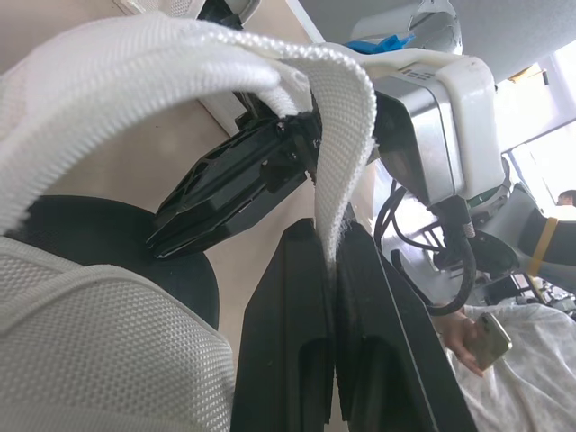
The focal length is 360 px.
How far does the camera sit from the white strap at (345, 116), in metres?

0.075

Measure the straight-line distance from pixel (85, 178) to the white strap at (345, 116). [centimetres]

12.3

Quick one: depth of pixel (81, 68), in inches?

2.5

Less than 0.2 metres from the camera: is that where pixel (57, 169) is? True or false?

true

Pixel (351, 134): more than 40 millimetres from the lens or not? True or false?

true

